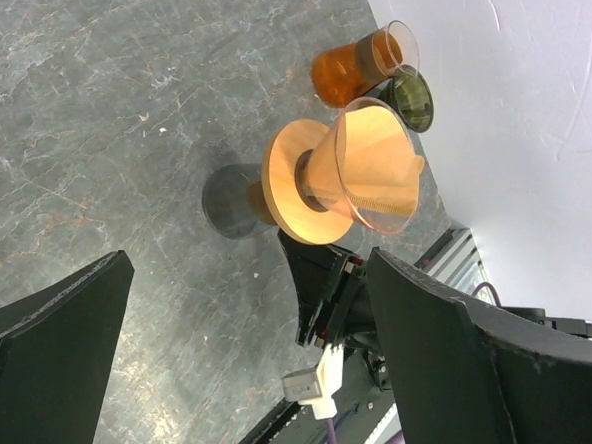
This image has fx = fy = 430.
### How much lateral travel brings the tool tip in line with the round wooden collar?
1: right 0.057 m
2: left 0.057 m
1

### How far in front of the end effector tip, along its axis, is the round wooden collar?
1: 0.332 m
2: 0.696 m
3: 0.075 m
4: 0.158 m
4

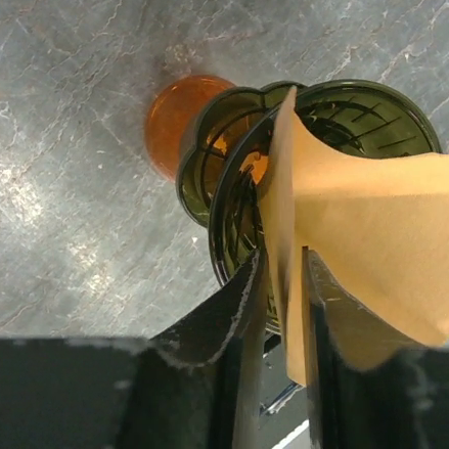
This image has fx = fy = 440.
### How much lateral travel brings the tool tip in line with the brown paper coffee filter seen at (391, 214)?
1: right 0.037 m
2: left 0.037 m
1

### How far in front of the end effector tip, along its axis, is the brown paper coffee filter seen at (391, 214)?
0.013 m.

